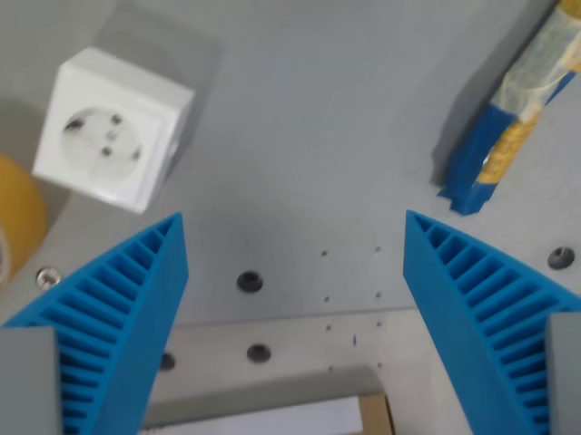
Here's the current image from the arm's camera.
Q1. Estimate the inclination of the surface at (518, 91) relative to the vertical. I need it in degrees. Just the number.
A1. 23

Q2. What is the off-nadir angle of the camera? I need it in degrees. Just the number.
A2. 25

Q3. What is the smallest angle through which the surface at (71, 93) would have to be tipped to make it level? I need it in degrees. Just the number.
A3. 4

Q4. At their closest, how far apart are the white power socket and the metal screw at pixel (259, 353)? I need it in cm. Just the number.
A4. 14.5

